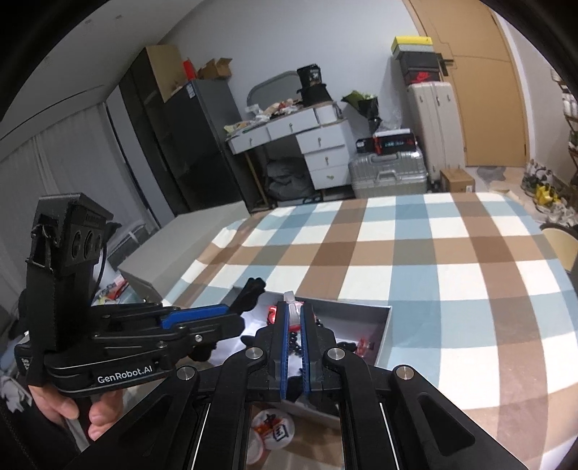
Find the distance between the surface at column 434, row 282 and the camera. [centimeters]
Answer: around 23.3 centimeters
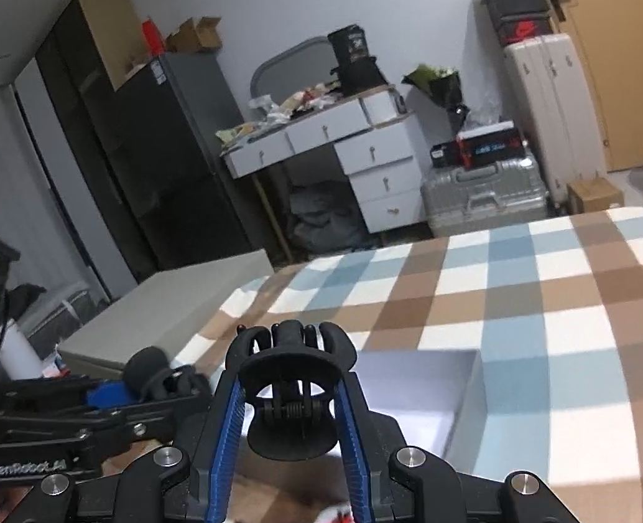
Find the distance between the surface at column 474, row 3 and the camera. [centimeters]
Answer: around 150.3 centimeters
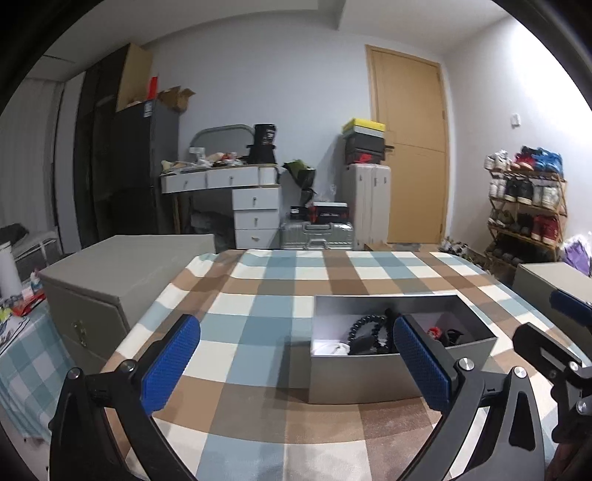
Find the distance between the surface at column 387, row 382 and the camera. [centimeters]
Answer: around 15.7 centimeters
